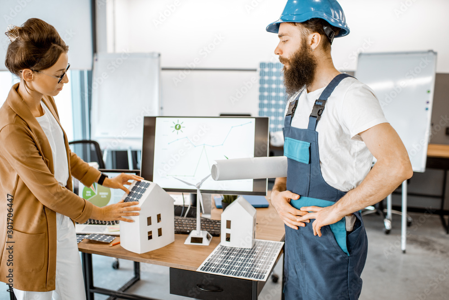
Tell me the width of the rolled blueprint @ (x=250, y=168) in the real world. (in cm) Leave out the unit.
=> 7.1
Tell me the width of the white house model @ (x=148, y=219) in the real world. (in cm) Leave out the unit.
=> 20.0
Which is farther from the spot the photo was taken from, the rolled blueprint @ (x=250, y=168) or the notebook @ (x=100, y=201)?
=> notebook
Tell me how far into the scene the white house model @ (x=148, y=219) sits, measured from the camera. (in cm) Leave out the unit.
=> 165.5
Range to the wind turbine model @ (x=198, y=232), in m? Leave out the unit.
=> 1.773
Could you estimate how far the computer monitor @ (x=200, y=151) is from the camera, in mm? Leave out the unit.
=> 1890
